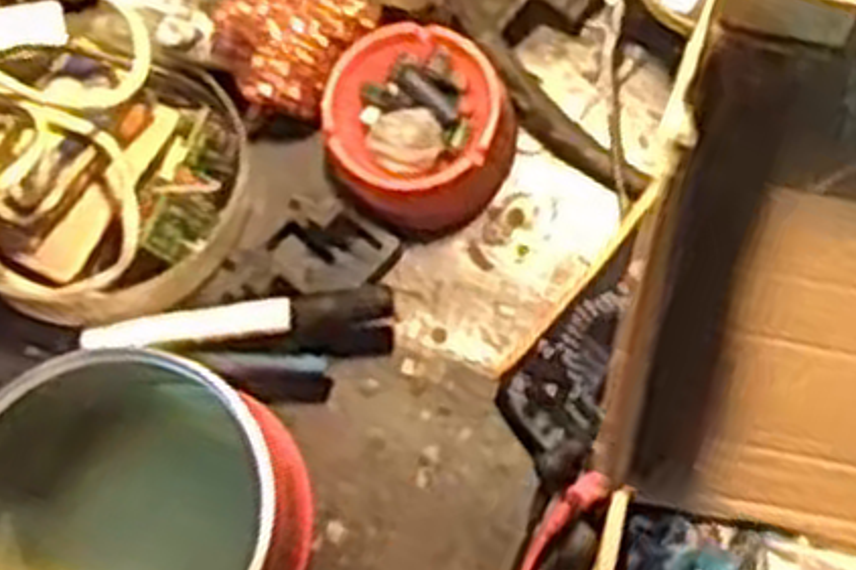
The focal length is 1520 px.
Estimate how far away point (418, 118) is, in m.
0.681
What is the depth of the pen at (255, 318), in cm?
66.8
